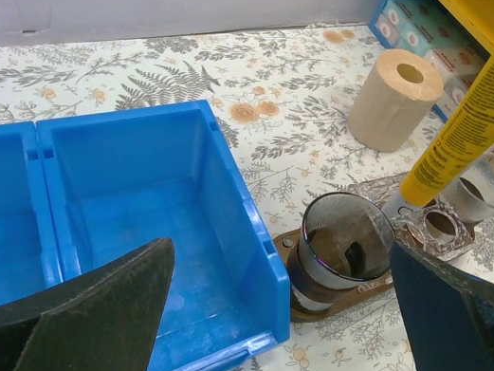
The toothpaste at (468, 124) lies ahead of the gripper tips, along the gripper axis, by 105 millimeters.
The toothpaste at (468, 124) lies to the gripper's right.
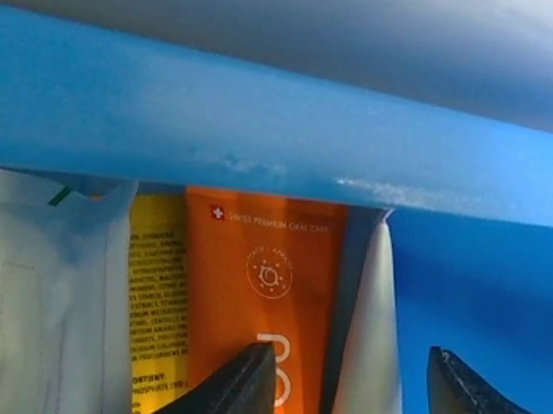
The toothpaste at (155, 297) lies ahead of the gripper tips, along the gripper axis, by 13 millimeters.
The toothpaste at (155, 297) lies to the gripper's left.
